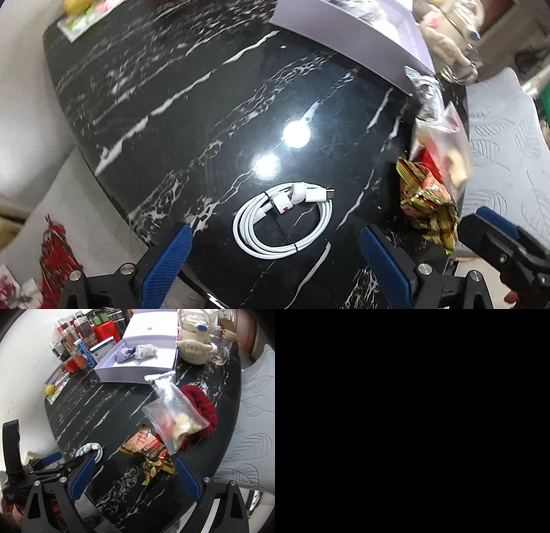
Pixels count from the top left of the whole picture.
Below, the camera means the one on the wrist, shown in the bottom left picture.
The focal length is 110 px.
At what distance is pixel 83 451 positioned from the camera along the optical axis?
221mm

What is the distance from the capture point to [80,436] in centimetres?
25.1

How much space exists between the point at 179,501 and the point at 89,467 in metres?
0.17

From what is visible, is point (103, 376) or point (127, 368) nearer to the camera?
point (127, 368)

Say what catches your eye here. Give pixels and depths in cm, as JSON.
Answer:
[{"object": "snack packet", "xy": [151, 452], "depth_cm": 13.7}, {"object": "open lilac box", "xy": [137, 371], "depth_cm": 22.9}]

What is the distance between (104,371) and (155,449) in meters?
0.25

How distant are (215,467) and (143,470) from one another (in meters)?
0.14

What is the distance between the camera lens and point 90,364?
14.74 inches

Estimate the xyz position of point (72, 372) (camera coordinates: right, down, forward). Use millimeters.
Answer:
(-312, -269, 408)

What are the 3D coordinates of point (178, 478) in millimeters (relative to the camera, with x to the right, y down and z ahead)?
(78, 94, 163)

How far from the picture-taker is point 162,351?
306mm

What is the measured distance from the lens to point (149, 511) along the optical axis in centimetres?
15.0

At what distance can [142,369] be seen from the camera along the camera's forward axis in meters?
0.22

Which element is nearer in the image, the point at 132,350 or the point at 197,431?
the point at 197,431

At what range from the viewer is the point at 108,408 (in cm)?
26.2

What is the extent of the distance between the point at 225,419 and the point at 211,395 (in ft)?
0.23

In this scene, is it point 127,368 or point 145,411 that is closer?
point 145,411

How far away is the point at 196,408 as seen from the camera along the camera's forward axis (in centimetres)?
15.3
